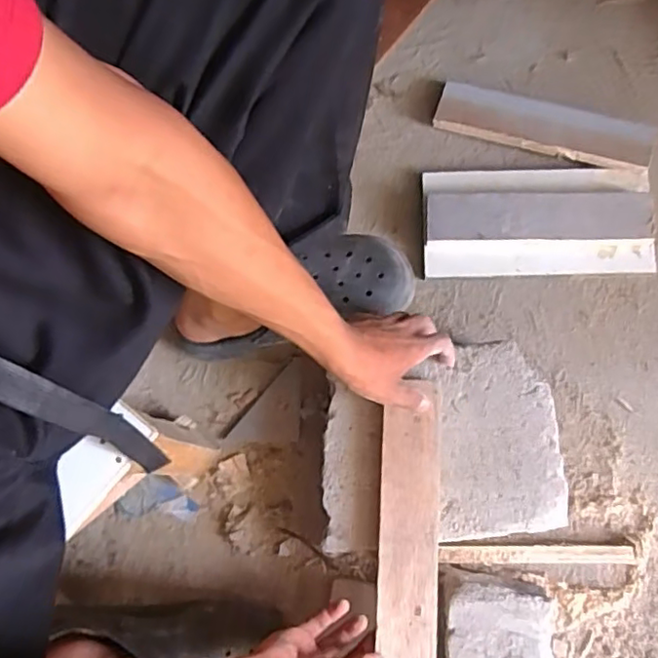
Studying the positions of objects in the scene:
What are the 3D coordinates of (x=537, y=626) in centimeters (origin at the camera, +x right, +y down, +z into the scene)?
(20.3, 28.7, 55.5)

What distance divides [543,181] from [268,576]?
1.854ft

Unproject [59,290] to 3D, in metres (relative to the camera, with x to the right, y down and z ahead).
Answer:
(-0.169, -0.024, 0.412)

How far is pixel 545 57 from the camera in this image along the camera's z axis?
0.784 meters

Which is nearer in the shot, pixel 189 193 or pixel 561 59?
pixel 189 193

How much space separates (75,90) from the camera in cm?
28.9

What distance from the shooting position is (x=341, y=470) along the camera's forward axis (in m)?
0.620

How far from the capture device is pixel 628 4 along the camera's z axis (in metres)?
0.788

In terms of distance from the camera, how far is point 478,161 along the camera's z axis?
2.501 feet

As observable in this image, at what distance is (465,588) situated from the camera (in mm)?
577

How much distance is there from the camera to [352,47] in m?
0.396

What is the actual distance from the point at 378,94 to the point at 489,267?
0.919 feet

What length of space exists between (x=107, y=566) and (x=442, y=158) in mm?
629

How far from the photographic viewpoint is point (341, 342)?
500mm

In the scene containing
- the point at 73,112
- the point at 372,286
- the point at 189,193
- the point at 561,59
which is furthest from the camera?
the point at 561,59

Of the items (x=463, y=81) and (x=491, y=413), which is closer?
(x=491, y=413)

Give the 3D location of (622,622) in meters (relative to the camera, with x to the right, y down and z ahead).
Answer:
(0.315, 0.313, 0.605)

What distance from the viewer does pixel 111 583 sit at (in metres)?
0.701

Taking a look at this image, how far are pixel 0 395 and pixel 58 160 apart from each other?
0.174m

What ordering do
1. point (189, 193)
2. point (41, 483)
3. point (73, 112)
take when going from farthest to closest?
point (41, 483) → point (189, 193) → point (73, 112)

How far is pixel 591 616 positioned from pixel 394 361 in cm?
35.8

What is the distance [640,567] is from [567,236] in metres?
0.377
